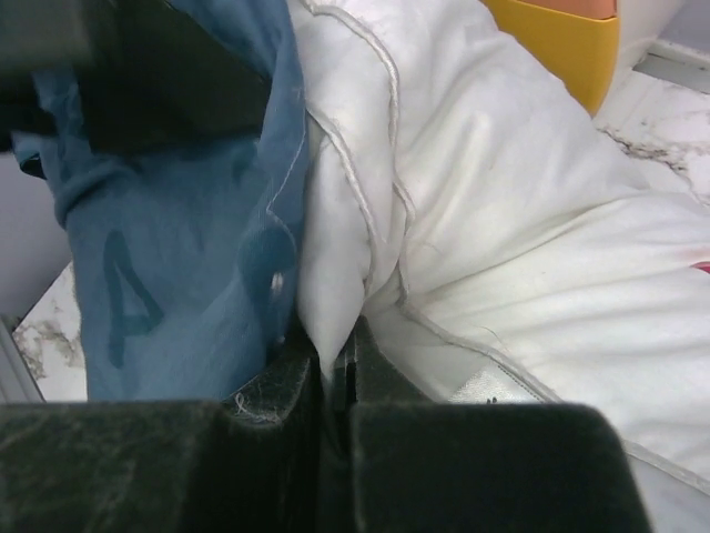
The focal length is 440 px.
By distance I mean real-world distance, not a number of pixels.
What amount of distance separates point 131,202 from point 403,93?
10.2cm

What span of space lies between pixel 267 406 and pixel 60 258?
2.418ft

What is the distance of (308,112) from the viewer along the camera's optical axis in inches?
4.64

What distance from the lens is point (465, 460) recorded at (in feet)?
0.104

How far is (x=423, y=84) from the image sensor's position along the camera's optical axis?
5.44 inches

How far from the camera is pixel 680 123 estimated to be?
382 millimetres

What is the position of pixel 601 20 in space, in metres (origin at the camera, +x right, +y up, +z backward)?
(0.141, 0.142, -0.248)

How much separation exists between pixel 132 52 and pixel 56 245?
2.067 feet

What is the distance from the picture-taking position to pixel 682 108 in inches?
15.18

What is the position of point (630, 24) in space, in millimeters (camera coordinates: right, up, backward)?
(165, 147, -260)

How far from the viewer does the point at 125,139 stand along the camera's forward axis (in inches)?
5.99

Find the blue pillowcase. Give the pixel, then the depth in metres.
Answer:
[168, 255], 0.145 metres

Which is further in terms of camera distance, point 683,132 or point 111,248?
point 683,132

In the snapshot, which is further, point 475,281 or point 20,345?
point 20,345

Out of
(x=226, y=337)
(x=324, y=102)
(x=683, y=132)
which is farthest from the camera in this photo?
(x=683, y=132)

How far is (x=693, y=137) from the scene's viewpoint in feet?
1.228

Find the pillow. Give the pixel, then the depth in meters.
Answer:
(477,222), 0.164 meters

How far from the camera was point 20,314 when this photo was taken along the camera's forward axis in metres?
0.670

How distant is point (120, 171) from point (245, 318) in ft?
0.328
